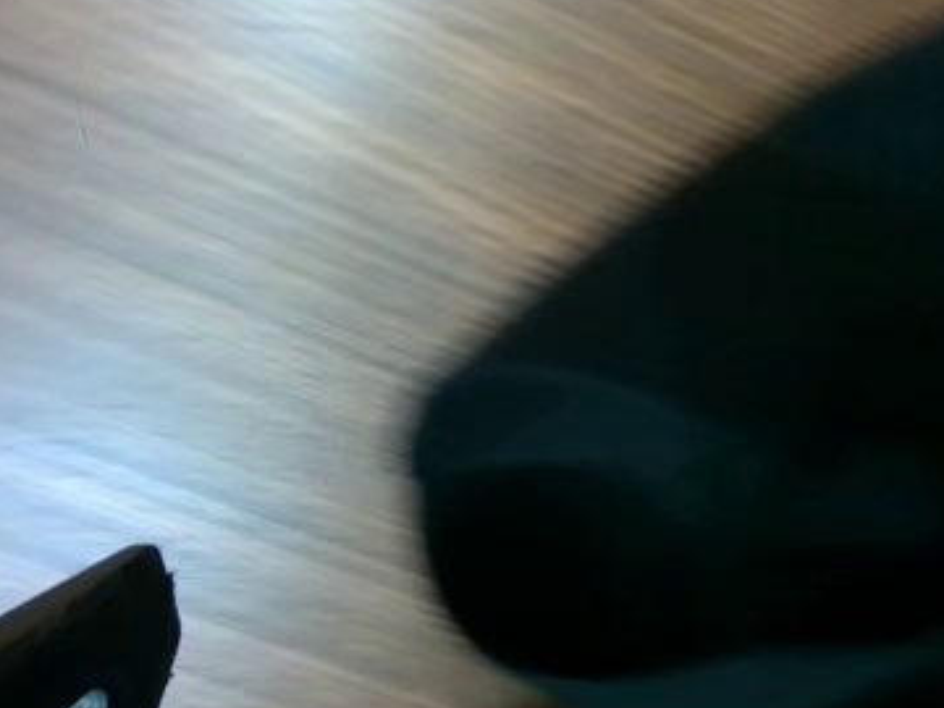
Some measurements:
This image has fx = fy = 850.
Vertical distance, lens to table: 168 millimetres
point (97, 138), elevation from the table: 0 millimetres
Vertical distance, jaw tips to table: 81 millimetres
